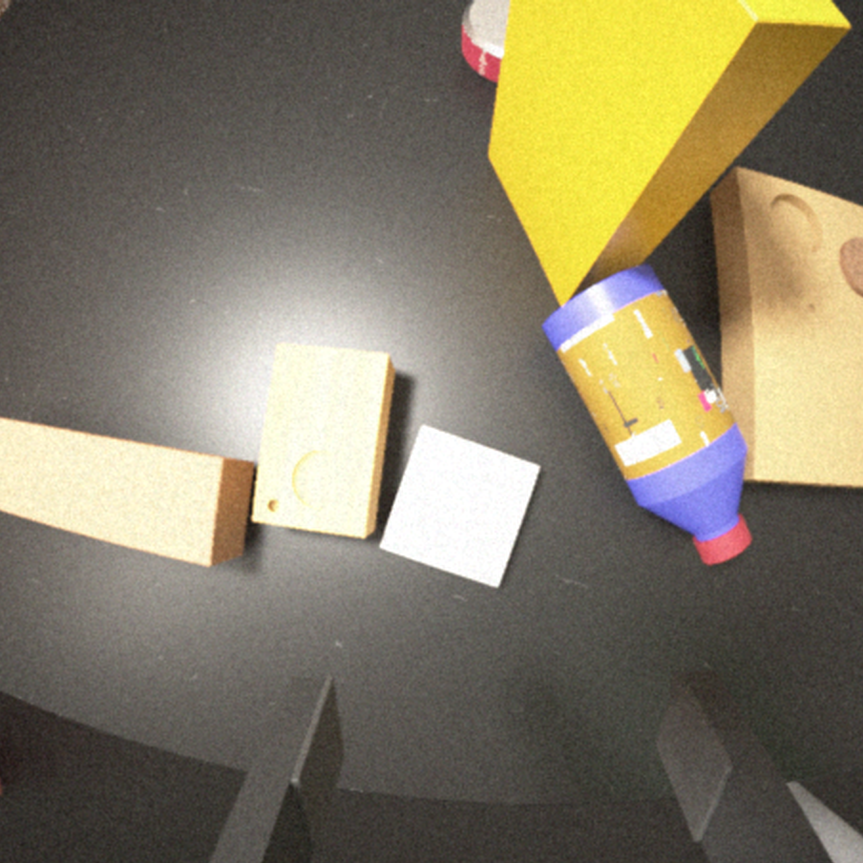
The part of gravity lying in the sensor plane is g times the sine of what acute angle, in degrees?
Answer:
5°
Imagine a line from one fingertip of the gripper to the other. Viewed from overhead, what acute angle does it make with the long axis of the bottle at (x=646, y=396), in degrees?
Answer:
61°
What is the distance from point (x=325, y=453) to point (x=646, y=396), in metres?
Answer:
0.16 m
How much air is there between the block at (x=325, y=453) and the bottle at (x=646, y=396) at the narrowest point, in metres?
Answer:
0.08 m
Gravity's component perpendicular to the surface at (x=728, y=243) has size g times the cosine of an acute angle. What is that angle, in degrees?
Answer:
90°
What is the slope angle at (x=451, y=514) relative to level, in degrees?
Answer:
0°
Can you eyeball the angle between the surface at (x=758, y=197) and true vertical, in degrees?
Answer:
90°
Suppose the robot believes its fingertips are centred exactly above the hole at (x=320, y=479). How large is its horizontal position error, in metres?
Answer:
0.09 m
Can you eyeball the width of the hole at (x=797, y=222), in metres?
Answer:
0.04 m
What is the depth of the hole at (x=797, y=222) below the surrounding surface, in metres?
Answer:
0.01 m
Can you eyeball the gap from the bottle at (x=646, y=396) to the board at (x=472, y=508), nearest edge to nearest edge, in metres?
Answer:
0.04 m
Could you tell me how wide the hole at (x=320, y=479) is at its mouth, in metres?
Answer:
0.03 m
